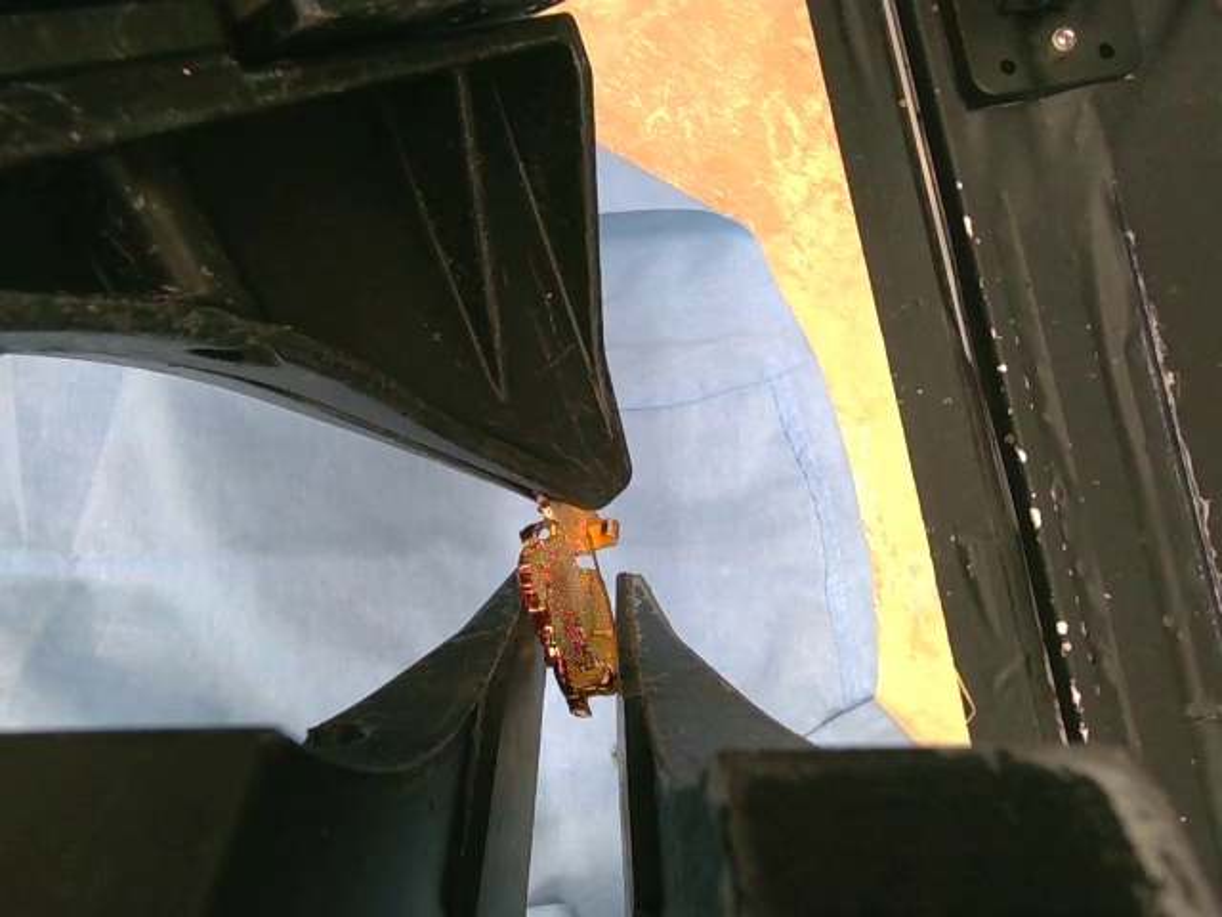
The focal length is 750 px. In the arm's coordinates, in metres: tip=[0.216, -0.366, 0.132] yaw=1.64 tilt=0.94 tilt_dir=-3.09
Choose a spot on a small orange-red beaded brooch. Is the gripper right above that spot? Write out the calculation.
Small orange-red beaded brooch: pixel (566, 600)
Where the gripper would land: (582, 587)
Error right in the image ≈ -0.002 m
Error up in the image ≈ 0.000 m
Image right, in the arm's axes = (cos(yaw), sin(yaw)) = (cos(1.64), sin(1.64)) = (-0.069, 0.998)
Image up, in the arm's axes = (-sin(yaw), cos(yaw)) = (-0.998, -0.069)
Move = error right × image right + error up × image up = -0.002 × (-0.069, 0.998) + 0.000 × (-0.998, -0.069) = (0.000, -0.002) m
Target = tip + move = (0.216, -0.366) + (0.000, -0.002) = (0.216, -0.368) m
Length of the move = √(0.000² + (-0.002)²) = 0.002 m
Lined up (within 0.02 m)? 0.002 < 0.02, so yes
